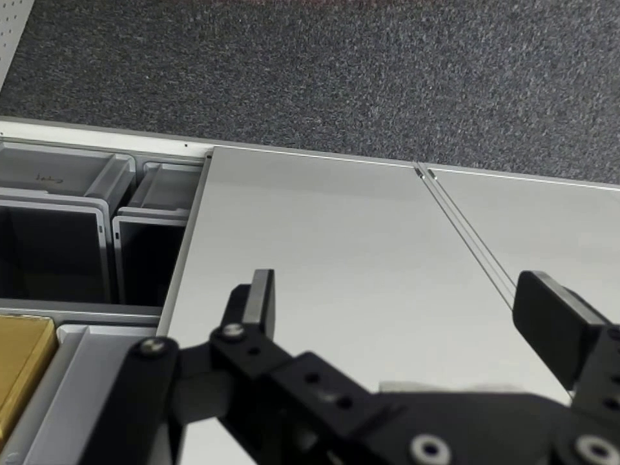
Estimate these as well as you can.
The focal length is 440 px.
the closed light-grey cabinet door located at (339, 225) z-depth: 3.4 ft
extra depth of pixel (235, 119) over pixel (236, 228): 1.2 ft
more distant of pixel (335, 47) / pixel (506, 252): pixel (335, 47)
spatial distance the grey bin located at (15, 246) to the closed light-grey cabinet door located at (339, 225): 3.3 ft
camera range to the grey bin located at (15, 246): 4.4 ft
